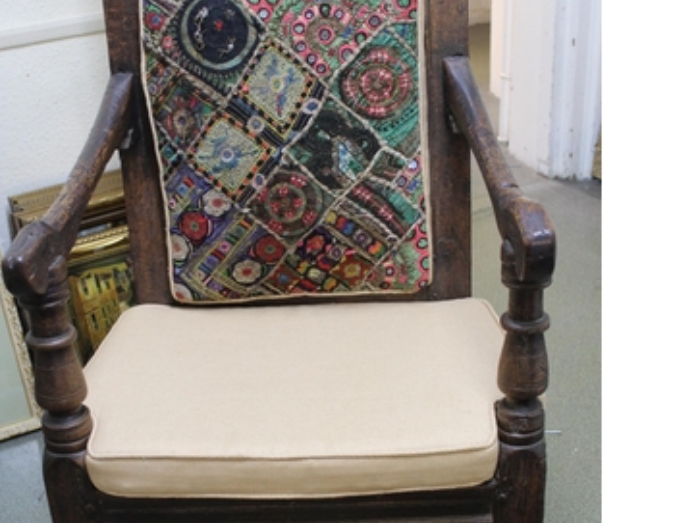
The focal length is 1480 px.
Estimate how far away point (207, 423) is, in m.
1.793
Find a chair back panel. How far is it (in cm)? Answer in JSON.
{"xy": [292, 89], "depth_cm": 201.8}
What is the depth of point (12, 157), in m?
2.619
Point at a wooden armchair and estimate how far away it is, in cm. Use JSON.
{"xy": [290, 255], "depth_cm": 207.6}
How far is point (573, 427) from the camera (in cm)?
251.8
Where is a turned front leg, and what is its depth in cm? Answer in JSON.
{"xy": [515, 495], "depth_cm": 179.1}
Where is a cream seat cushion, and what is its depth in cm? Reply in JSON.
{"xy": [294, 400], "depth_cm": 183.0}
